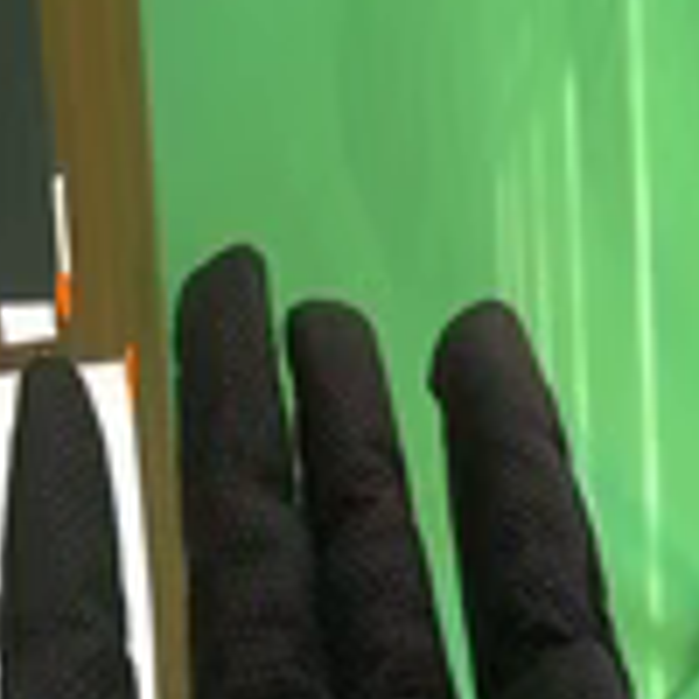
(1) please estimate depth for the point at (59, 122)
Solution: 36.9 cm.
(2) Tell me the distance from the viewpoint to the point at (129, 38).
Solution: 46.1 cm.
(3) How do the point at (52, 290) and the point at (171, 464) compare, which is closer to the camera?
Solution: The point at (52, 290).
